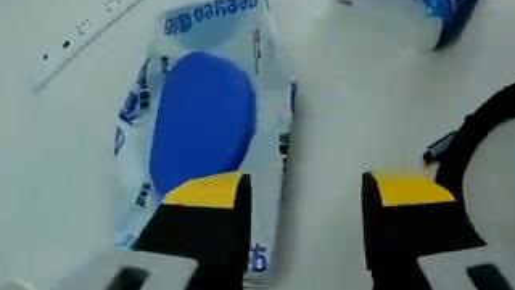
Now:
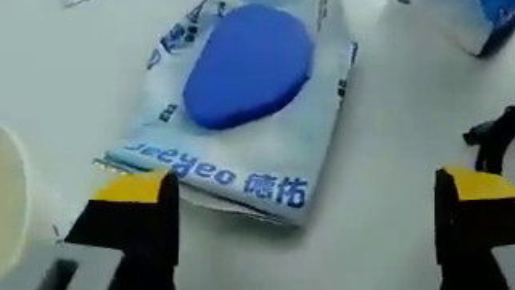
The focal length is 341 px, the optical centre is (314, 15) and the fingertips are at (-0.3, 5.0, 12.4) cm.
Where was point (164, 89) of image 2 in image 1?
[135, 167]
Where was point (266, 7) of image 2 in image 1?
[204, 54]
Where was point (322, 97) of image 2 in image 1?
[267, 158]
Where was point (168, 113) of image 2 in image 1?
[143, 195]
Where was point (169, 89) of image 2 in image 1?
[139, 167]
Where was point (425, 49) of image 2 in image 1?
[374, 54]
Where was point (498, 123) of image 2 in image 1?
[459, 133]
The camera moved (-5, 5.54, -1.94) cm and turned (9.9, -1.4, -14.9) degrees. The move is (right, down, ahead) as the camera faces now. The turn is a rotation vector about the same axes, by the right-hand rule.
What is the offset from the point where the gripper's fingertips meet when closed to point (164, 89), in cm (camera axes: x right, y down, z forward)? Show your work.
Same point in image 1: (135, 167)
Lens distortion: too large to triangulate
Depth ≈ 19.2 cm
Right of the camera ≈ -9.2 cm
Down from the camera ≈ 4.5 cm
From the fingertips = (right, down, depth) − fingertips = (-9.2, 4.5, 19.2) − (-0.3, 5.0, 12.4) = (-8.9, -0.5, 6.8) cm
Between the fingers? no
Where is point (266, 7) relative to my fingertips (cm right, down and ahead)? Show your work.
Same point in image 1: (204, 54)
Lens distortion: small
Without the rotation = (204, 54) rotated by (-9.9, 1.4, 14.9) degrees = (196, 85)
Disparity in y = 85 − 7 = 78 px
Pixels from centre = 85 − 15 = 70 px
Depth = (focal length × move down − pixels from centre × move ahead) / disparity = (341 × 5.54 − 70 × (-1.94)) / 78 = (1889.14 − (-135.8)) / 78 = 2024.94 / 78 = 26.0 cm
Right of the camera = (x − centre x) × depth / focal length = (266 − 314) × 26.0 / 341 = -3.7 cm
Down from the camera = (y − centre y) × depth / focal length = (7 − 15) × 26.0 / 341 = -0.6 cm
From the fingertips = (right, down, depth) − fingertips = (-3.7, -0.6, 26.0) − (-0.3, 5.0, 12.4) = (-3.4, -5.6, 13.6) cm
Between the fingers? no
